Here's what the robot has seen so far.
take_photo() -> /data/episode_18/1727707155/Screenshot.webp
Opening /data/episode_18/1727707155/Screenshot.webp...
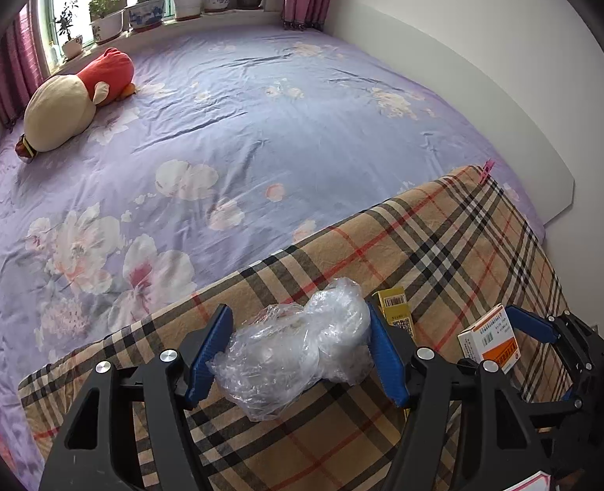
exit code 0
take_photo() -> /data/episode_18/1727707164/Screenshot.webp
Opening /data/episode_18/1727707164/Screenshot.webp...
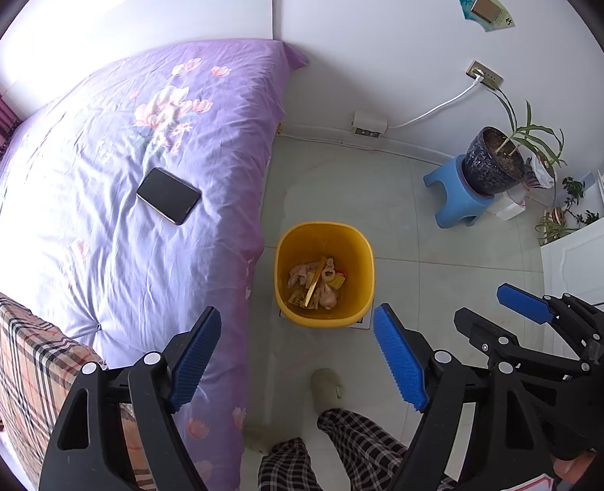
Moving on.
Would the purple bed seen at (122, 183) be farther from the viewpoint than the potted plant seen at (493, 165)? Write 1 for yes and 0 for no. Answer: 0
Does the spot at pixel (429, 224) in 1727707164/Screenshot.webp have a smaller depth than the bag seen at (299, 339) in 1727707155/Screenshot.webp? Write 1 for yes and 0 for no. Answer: 0
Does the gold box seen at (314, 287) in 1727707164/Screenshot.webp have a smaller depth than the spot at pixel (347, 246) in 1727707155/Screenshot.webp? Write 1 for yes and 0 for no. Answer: 0
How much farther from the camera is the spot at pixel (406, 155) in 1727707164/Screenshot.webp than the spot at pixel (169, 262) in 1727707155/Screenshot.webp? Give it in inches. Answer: 26.7 inches
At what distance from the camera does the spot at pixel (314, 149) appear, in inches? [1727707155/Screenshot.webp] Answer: approximately 22.7 inches
